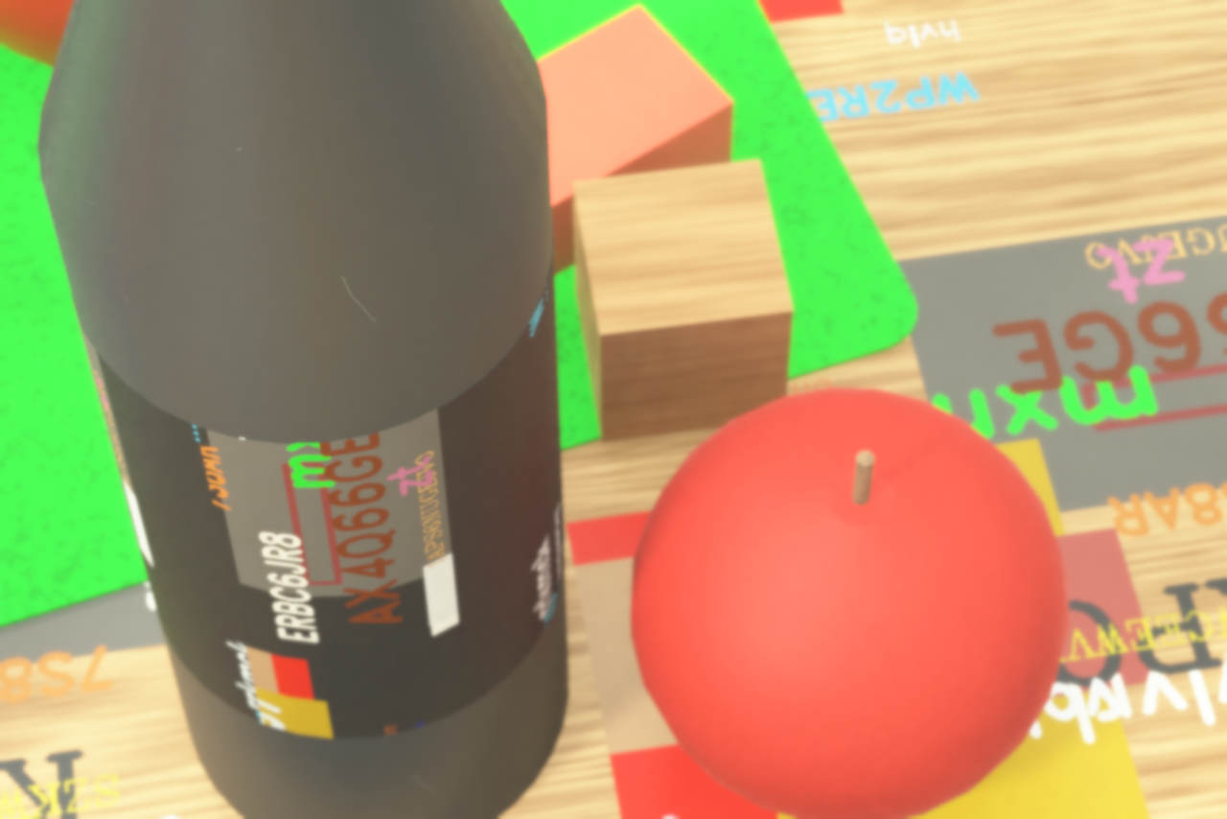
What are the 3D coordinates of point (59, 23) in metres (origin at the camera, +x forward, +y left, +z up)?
(0.489, 0.092, 0.064)

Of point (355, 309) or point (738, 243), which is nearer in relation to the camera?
point (355, 309)

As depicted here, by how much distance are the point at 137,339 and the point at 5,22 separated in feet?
0.55

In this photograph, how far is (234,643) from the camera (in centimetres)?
39.6

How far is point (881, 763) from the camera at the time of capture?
410 mm

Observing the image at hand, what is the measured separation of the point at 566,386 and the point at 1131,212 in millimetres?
105

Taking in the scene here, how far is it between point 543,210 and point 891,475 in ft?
0.28

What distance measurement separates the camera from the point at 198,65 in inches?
12.23

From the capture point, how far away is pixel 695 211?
1.551ft

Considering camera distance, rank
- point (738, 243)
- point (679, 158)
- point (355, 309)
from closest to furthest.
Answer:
point (355, 309) < point (738, 243) < point (679, 158)

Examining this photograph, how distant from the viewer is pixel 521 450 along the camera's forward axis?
37.6 centimetres

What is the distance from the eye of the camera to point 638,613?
426 mm

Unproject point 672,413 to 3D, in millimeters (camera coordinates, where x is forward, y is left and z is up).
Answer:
(481, -10, -1)

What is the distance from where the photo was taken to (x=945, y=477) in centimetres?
41.4

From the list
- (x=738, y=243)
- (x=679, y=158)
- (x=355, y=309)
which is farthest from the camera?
(x=679, y=158)

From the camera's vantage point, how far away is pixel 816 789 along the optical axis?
16.31 inches

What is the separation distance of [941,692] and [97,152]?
0.480 ft

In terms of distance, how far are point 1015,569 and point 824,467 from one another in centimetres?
3.0

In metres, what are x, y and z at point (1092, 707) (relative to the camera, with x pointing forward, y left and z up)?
(0.458, -0.074, -0.046)

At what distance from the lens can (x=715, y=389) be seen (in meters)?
0.48

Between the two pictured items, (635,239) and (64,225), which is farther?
(635,239)

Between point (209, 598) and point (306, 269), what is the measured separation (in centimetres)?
7.7

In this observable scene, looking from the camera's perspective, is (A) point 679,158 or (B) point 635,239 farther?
(A) point 679,158
